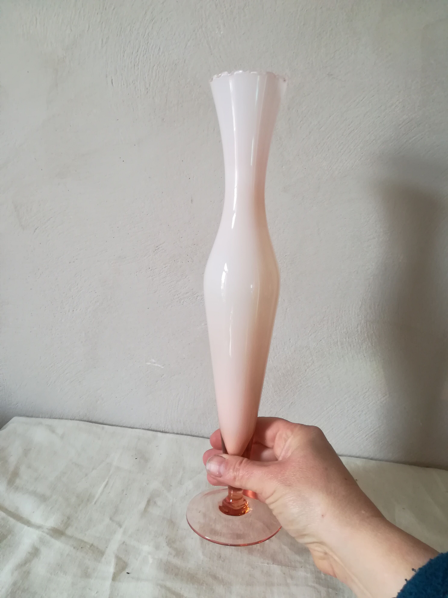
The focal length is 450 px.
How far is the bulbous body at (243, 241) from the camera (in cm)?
32.2
